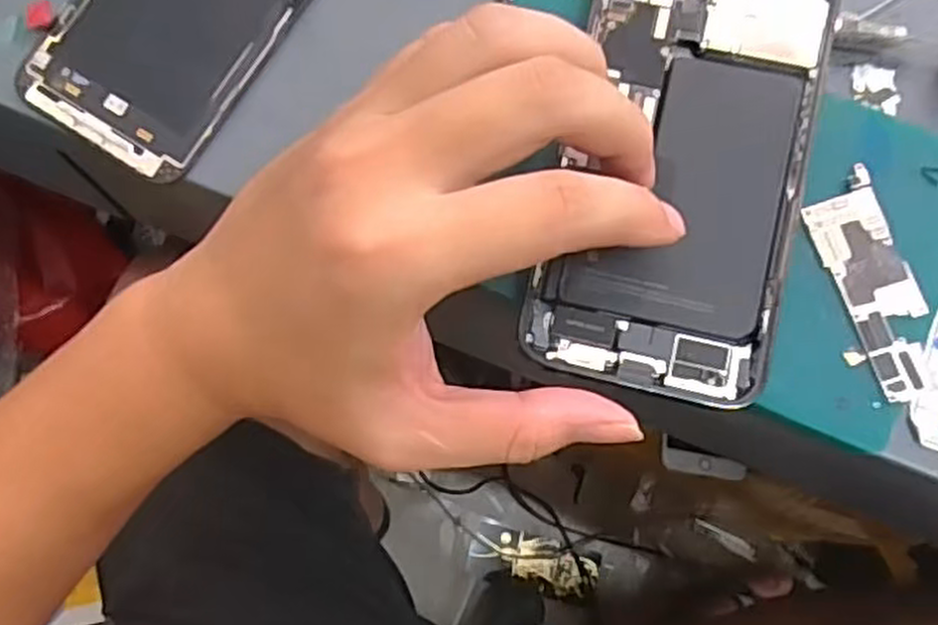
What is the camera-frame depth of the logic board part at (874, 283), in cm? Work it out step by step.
Opposite edges: (829, 197), (918, 394)
True size across the line of sight ~ 6.8 cm
Apparent size = sqrt((918 - 829)**2 + (394 - 197)**2) = 216 px
Focal length ~ 770 px
Depth = focal length * true size / apparent size = 770 * 6.8 / 216 = 24.2 cm
